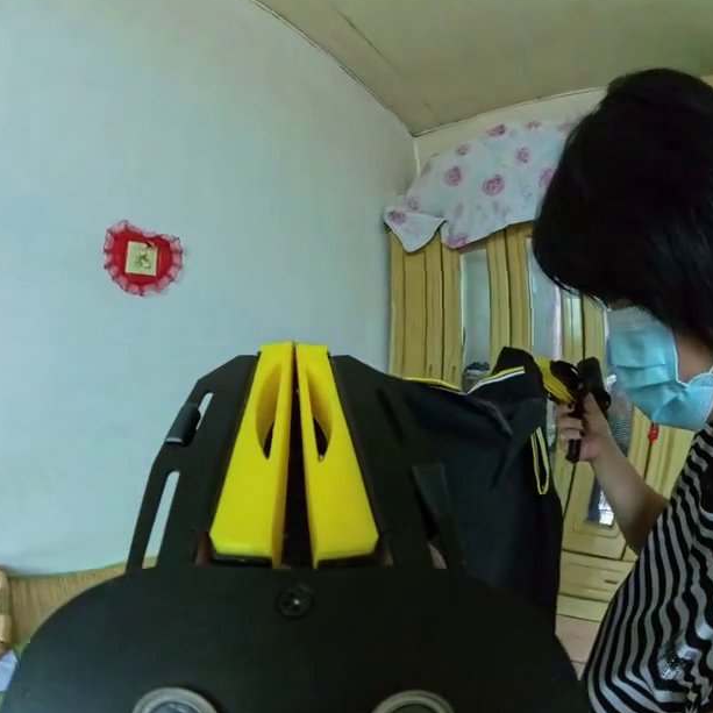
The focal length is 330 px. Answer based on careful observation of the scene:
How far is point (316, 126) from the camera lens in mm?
1383

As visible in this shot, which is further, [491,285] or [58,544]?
[491,285]

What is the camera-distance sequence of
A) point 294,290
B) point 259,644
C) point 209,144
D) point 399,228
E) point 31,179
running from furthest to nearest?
1. point 399,228
2. point 294,290
3. point 209,144
4. point 31,179
5. point 259,644

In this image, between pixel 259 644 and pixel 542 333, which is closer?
pixel 259 644

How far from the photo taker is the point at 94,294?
727mm

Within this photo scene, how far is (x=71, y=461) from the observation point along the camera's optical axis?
67.6cm

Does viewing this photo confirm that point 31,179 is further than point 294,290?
No

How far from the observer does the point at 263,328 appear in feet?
4.09

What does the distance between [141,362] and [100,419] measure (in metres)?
0.22

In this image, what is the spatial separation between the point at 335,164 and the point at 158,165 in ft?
3.05

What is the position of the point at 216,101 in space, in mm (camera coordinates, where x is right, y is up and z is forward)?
(-497, 998, 957)

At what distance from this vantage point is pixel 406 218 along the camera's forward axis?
1.73 m

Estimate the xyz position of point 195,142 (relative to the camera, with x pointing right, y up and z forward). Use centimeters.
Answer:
(-54.4, 77.7, 92.4)

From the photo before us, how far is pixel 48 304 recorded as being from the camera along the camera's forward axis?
617 millimetres

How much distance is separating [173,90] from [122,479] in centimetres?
137.8

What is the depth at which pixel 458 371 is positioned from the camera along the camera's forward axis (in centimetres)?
166.3

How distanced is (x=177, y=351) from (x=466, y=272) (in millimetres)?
1416

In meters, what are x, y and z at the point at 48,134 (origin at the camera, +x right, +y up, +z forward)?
(-0.868, 0.672, 0.528)

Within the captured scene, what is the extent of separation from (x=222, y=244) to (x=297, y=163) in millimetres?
571

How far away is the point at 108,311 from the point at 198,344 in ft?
1.08

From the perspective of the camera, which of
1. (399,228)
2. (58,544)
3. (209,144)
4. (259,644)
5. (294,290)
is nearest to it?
(259,644)

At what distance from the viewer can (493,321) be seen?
5.059 feet

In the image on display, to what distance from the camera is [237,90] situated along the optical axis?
3.345ft
